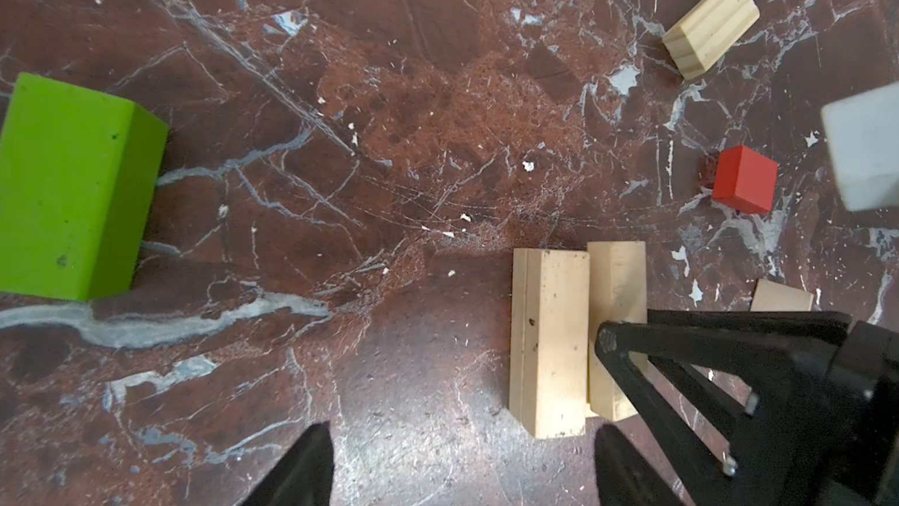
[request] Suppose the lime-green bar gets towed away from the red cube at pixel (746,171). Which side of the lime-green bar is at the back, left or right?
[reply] Right.
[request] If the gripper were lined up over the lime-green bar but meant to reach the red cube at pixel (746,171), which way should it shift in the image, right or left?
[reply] Right.
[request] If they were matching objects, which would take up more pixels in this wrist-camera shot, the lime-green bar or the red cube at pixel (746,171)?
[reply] The lime-green bar.
